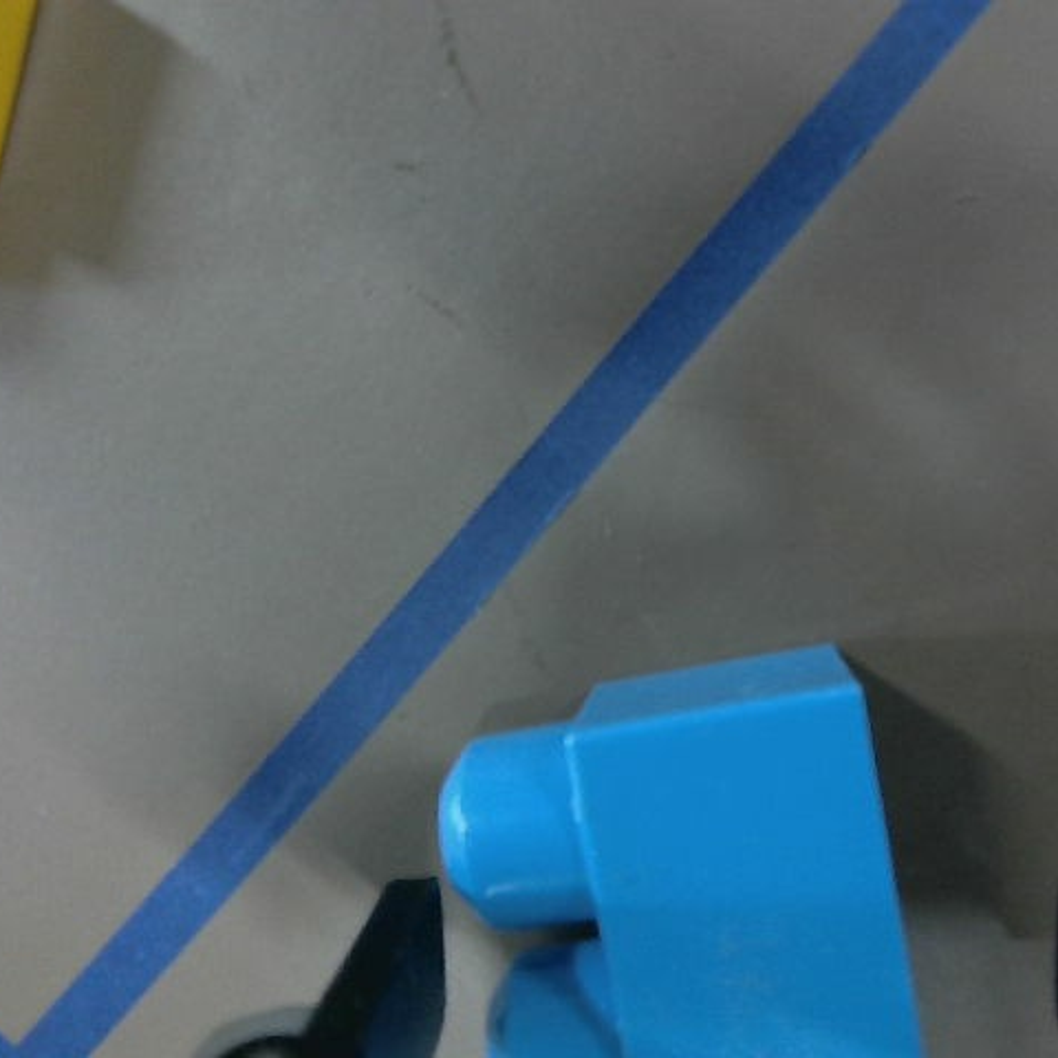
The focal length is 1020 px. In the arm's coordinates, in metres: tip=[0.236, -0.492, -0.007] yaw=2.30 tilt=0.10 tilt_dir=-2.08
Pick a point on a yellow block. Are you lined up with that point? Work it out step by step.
Yellow block: at (3, 45)
Spot straight below the gripper: (757, 899)
Offset right in the image ≈ -0.109 m
Offset up in the image ≈ 0.131 m
Image right, in the arm's axes = (cos(yaw), sin(yaw)) = (cos(2.30), sin(2.30)) = (-0.666, 0.746)
Image up, in the arm's axes = (-sin(yaw), cos(yaw)) = (-0.746, -0.666)
Move = offset right * image right + offset up * image up = -0.109 * (-0.666, 0.746) + 0.131 * (-0.746, -0.666) = (-0.025, -0.169) m
New position = tip + move = (0.236, -0.492) + (-0.025, -0.169) = (0.211, -0.661) m
Distance to move = sqrt((-0.025)^2 + (-0.169)^2) = 0.171 m
Lined up (within 0.02 m)? 0.171 >= 0.02, so no
